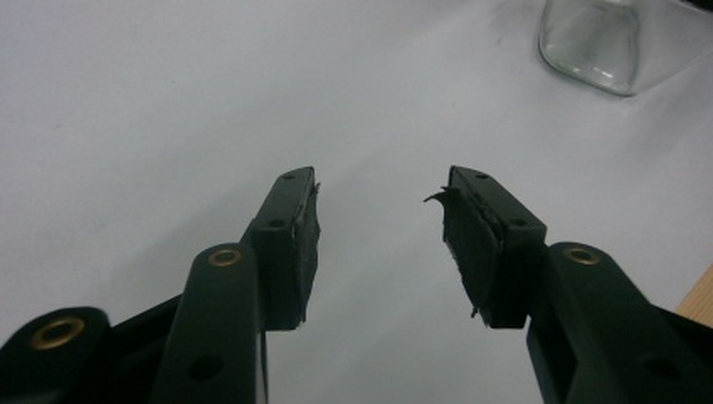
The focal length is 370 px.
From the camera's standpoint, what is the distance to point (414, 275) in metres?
0.182

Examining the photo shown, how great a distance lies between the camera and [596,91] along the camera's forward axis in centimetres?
22.7

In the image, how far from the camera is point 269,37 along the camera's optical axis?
0.654ft

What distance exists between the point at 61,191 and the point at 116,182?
2.3cm

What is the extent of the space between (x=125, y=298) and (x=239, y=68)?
0.125 meters

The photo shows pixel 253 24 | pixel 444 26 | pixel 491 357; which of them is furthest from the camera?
pixel 444 26

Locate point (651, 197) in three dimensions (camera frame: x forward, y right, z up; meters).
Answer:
(0.214, 0.175, 0.003)

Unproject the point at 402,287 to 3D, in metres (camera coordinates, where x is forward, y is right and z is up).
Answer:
(0.180, 0.023, -0.042)

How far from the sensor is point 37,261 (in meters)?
0.157

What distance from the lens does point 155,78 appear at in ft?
0.603

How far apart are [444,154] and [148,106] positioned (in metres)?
0.154

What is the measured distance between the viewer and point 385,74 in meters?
0.205

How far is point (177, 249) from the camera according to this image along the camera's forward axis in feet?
0.548

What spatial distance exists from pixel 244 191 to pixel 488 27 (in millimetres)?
177

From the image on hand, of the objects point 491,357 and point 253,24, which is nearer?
point 491,357

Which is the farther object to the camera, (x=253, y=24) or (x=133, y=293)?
(x=253, y=24)

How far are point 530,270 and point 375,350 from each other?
0.113 m

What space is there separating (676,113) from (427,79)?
167 millimetres

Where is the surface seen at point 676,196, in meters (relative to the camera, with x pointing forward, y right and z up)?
(0.218, 0.192, 0.004)

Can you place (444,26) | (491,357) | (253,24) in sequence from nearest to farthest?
1. (491,357)
2. (253,24)
3. (444,26)

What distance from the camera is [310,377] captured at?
0.536ft

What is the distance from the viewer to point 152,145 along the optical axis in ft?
0.578

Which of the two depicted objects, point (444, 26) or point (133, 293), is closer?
point (133, 293)
